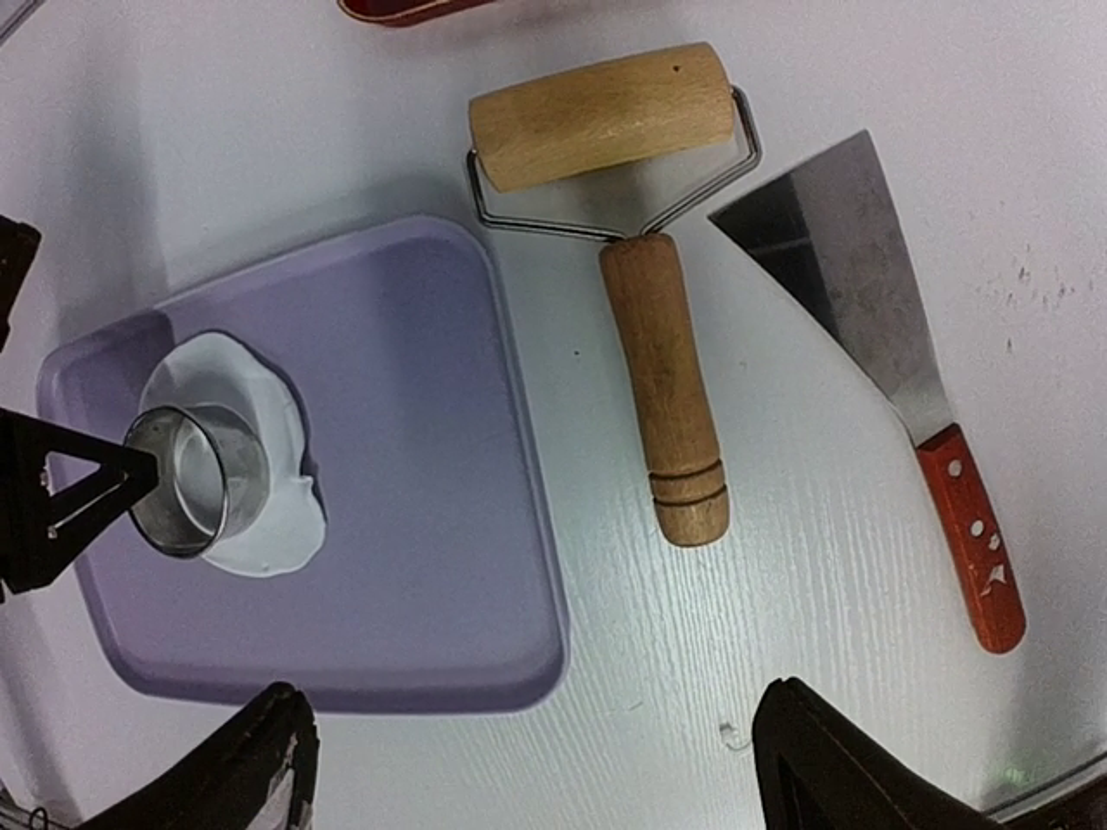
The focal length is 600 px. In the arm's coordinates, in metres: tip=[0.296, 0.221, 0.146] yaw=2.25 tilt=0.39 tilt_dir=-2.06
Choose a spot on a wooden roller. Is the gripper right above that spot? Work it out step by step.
Wooden roller: at (658, 346)
Going straight down, the gripper lands at: (606, 503)
Gap right in the picture ≈ 0.019 m
Gap up in the picture ≈ 0.063 m
Picture right, in the arm's axes = (cos(yaw), sin(yaw)) = (cos(2.25), sin(2.25)) = (-0.628, 0.778)
Picture up, in the arm's axes = (-sin(yaw), cos(yaw)) = (-0.778, -0.628)
Move = gap right * picture right + gap up * picture up = 0.019 * (-0.628, 0.778) + 0.063 * (-0.778, -0.628) = (-0.061, -0.025) m
New position = tip + move = (0.296, 0.221) + (-0.061, -0.025) = (0.235, 0.196) m
Length of the move = sqrt((-0.061)^2 + (-0.025)^2) = 0.066 m
Lined up (within 0.02 m)? 0.066 >= 0.02, so no
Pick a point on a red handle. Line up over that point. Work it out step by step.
Red handle: at (972, 540)
Going straight down, the gripper lands at: (606, 503)
Gap right in the picture ≈ 0.161 m
Gap up in the picture ≈ -0.013 m
Picture right, in the arm's axes = (cos(yaw), sin(yaw)) = (cos(2.25), sin(2.25)) = (-0.628, 0.778)
Picture up, in the arm's axes = (-sin(yaw), cos(yaw)) = (-0.778, -0.628)
Move = gap right * picture right + gap up * picture up = 0.161 * (-0.628, 0.778) + (-0.013) * (-0.778, -0.628) = (-0.091, 0.133) m
New position = tip + move = (0.296, 0.221) + (-0.091, 0.133) = (0.205, 0.354) m
Length of the move = sqrt((-0.091)^2 + 0.133^2) = 0.161 m
Lined up to begin with (within 0.02 m)? 0.161 >= 0.02, so no
